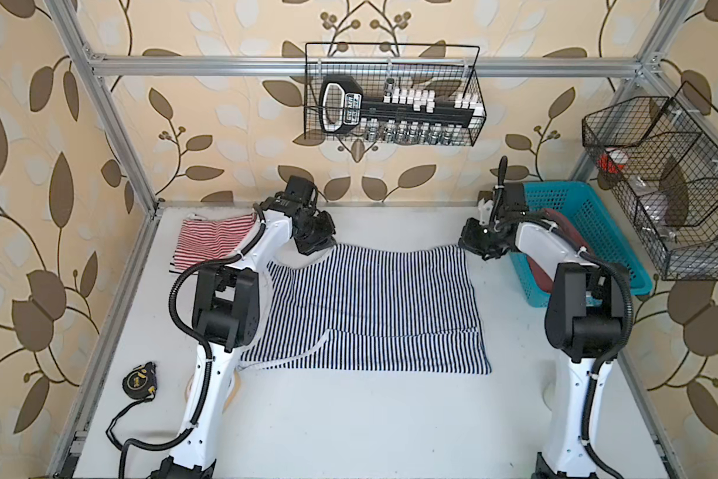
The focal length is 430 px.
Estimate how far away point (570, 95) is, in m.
1.002
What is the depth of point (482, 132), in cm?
86.8
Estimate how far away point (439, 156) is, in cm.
113.6
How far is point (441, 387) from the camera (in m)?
0.910
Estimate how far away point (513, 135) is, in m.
1.095
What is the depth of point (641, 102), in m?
0.936
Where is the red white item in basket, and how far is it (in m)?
(619, 157), 0.885 m
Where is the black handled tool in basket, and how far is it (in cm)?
(344, 108), 85.3 cm
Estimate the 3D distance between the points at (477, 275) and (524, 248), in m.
0.318
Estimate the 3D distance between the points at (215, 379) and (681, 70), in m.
1.054
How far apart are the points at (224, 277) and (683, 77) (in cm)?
96.2
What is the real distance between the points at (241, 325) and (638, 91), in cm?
98.4
